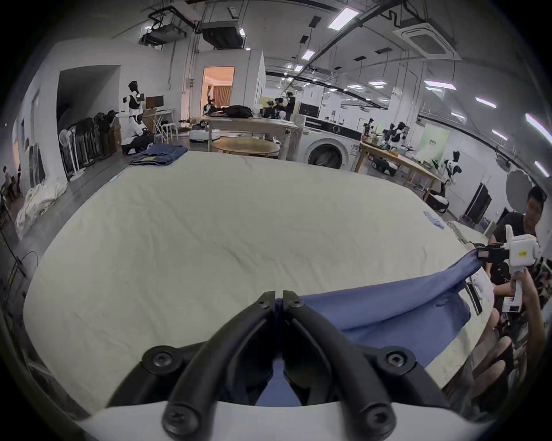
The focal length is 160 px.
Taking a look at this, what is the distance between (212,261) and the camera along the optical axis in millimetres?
303

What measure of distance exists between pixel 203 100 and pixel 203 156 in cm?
600.2

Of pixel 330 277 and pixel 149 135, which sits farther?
pixel 149 135

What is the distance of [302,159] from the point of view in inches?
56.72

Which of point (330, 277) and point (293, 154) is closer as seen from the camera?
point (330, 277)

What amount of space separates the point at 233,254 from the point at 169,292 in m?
0.149

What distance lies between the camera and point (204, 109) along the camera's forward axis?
2.567m

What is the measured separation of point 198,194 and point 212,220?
0.146 metres

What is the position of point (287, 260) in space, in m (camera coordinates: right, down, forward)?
(0.025, 0.084, 0.339)

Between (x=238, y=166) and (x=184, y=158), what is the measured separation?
0.308m

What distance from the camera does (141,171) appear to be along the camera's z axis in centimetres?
55.4

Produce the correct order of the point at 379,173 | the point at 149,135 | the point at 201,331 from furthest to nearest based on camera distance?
the point at 379,173
the point at 149,135
the point at 201,331

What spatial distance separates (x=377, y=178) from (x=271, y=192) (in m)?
0.958

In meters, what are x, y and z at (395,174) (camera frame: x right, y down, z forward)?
(3.379, -1.326, 3.744)

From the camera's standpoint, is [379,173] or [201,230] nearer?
[201,230]

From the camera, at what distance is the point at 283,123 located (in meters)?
1.374

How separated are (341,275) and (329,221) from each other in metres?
0.193

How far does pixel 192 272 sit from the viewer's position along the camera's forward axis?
275 mm

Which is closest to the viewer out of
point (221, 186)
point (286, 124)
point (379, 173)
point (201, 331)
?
point (201, 331)

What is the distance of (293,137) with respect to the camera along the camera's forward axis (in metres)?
1.438

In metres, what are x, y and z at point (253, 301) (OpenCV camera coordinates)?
(-0.038, 0.138, 0.256)

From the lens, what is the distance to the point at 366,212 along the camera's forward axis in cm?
58.3

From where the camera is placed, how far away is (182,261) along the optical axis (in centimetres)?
28.6
